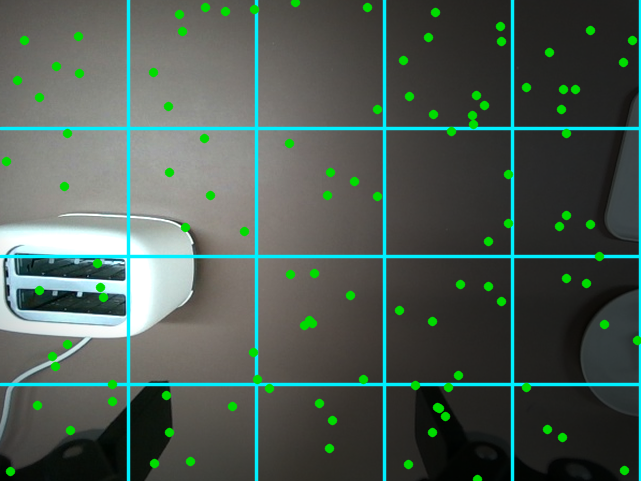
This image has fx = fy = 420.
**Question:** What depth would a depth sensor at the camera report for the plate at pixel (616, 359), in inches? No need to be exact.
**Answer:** 25 inches

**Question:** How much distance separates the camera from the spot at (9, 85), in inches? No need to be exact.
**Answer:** 24 inches

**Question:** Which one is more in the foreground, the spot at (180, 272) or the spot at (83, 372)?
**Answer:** the spot at (180, 272)

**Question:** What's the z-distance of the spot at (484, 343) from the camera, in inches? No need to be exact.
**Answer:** 25 inches

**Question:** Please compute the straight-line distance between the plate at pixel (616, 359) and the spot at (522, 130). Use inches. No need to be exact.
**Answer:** 15 inches

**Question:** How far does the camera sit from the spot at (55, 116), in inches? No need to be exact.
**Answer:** 24 inches

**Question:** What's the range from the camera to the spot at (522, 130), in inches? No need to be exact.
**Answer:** 24 inches

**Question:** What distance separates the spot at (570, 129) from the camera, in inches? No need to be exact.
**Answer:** 24 inches

